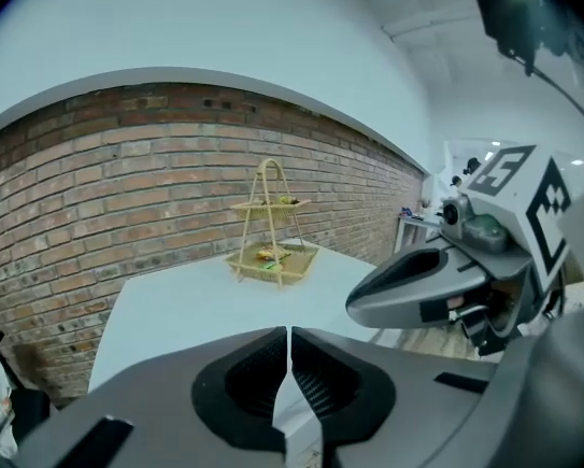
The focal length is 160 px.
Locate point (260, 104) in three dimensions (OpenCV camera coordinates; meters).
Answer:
(-0.130, -0.563, 0.608)

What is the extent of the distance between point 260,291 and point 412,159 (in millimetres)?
2001

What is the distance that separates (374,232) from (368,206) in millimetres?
315

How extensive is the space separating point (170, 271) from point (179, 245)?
10.1 centimetres

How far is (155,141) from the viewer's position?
0.421m

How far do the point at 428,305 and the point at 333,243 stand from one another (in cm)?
103.1

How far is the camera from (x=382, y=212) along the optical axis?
4.752 feet

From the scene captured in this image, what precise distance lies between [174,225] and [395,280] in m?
0.653

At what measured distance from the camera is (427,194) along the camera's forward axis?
2.217 m

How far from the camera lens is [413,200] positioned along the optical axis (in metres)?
2.039

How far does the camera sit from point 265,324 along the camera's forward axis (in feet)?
0.969

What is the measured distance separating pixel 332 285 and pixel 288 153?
62.7cm

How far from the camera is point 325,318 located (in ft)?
1.020

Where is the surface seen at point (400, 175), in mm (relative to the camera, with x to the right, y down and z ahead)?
(1194, -659, 1586)

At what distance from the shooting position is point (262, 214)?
1.383ft

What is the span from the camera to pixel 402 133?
1.190 m

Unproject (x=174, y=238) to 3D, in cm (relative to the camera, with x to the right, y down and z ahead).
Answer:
(-43.2, 0.9, 52.2)

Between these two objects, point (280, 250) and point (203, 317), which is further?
point (280, 250)

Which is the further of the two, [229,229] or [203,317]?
[229,229]

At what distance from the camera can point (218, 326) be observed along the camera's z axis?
0.284m

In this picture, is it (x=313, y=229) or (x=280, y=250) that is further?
(x=313, y=229)

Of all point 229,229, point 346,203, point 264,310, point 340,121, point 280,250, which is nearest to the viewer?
point 264,310

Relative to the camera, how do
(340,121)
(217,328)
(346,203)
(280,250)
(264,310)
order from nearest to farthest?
(217,328) < (264,310) < (280,250) < (340,121) < (346,203)
